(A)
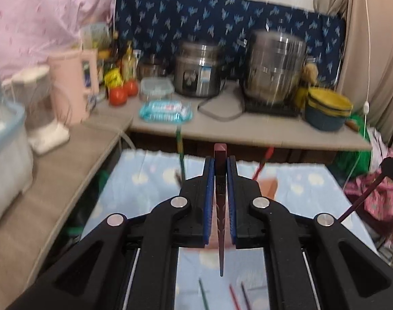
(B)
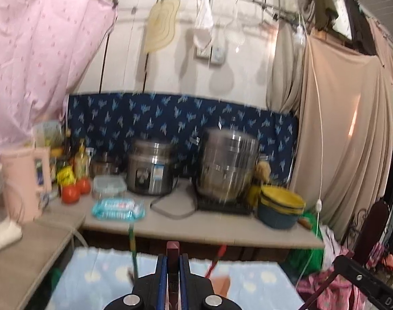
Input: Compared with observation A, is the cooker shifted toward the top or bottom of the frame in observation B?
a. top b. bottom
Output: b
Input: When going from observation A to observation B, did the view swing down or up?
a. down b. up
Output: b
